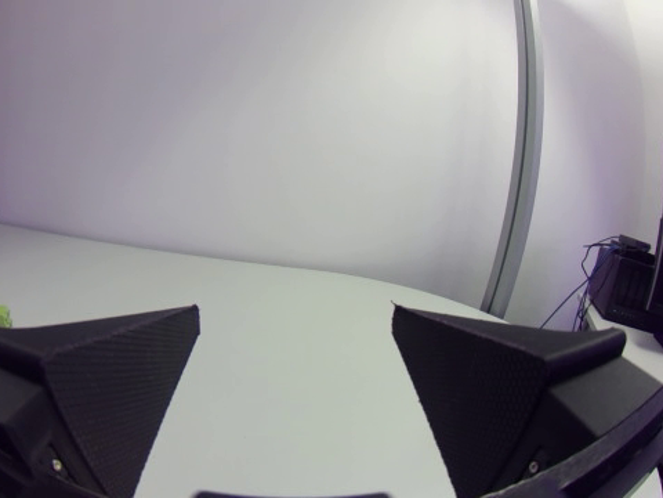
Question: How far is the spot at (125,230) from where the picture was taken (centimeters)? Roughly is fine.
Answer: 71 centimeters

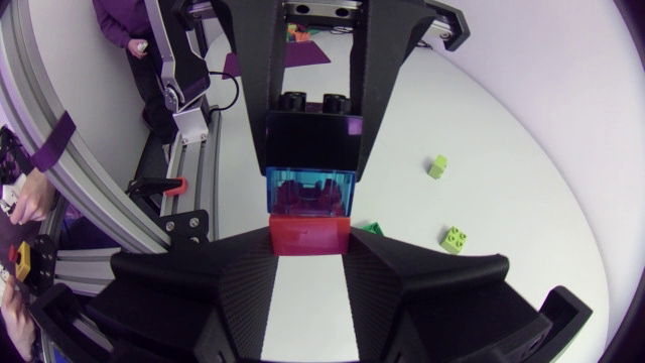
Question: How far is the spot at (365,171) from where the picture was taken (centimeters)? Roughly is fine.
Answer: 38 centimeters

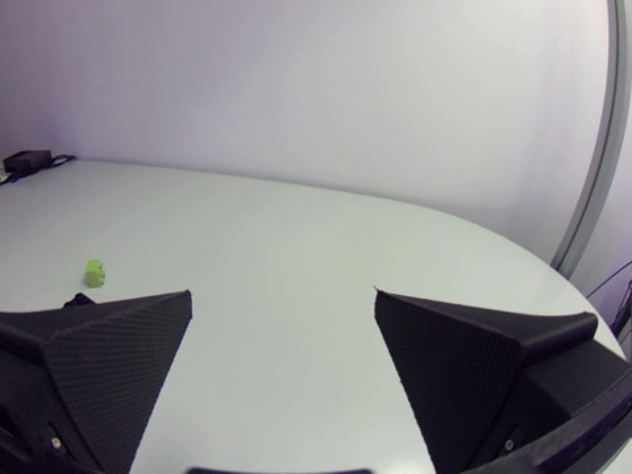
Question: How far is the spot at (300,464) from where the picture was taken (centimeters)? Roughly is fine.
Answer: 22 centimeters

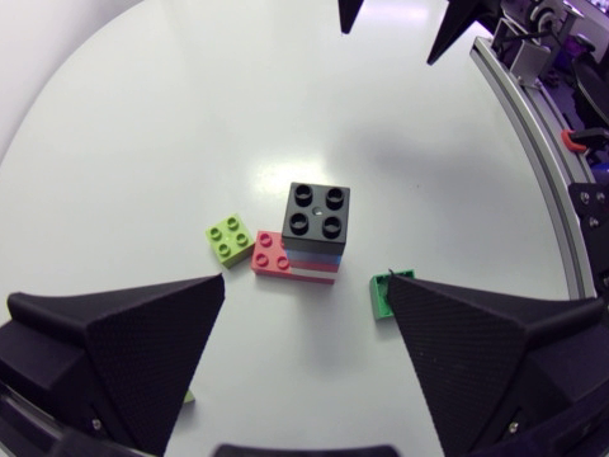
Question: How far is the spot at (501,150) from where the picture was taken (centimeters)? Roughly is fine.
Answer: 27 centimeters

